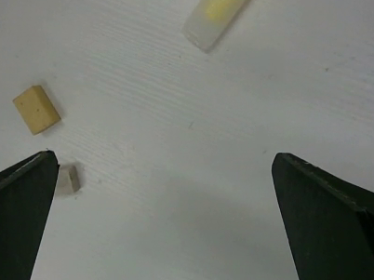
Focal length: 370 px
For a 0.05 m opening, is the tan eraser at pixel (x=37, y=109) narrow enough? Return a boolean.
true
Give the depth of the small grey block at pixel (x=68, y=178) relative to the camera. I need it in m. Reply in plain English.
Estimated at 0.281 m.
what is distance of the tan eraser at pixel (x=37, y=109) to the camera
I need it in m. Reply in plain English.
It's 0.275 m away.
